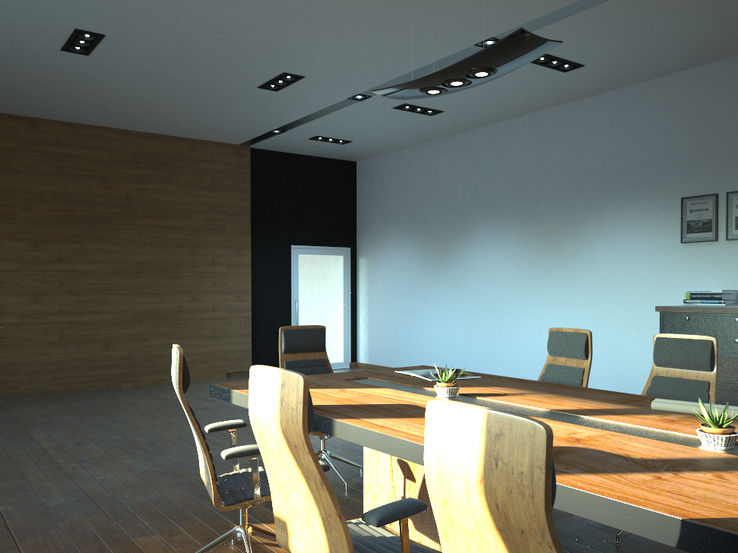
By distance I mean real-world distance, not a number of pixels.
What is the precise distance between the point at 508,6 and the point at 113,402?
637 centimetres

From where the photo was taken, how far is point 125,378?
9.66 metres

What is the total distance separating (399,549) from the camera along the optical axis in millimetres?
2456

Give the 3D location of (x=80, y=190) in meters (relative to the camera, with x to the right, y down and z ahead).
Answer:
(-3.99, -1.19, 9.39)

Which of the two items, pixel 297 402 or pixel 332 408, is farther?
pixel 332 408

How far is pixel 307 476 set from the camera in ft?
7.28

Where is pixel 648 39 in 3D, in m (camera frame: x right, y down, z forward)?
(2.59, -2.19, 6.35)

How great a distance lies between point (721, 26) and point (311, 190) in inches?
274

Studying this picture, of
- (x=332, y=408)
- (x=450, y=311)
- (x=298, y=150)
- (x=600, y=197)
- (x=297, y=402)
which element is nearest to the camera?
(x=297, y=402)

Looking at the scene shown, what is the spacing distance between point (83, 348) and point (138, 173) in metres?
2.63

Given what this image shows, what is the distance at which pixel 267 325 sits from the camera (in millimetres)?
11110

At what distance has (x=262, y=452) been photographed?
8.11ft

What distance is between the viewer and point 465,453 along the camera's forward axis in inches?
60.4

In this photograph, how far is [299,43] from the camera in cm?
644

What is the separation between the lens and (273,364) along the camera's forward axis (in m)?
11.2

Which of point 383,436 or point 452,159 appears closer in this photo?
point 383,436

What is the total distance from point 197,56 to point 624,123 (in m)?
4.75

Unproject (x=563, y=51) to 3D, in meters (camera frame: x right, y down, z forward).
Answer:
(1.89, -2.19, 6.66)

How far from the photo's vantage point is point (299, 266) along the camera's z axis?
11.5m

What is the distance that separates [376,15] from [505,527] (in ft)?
16.9

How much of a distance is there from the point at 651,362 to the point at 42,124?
8.27 m

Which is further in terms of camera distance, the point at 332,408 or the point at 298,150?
the point at 298,150

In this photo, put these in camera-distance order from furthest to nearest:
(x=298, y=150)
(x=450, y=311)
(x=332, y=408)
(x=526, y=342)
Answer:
(x=298, y=150) > (x=450, y=311) > (x=526, y=342) > (x=332, y=408)
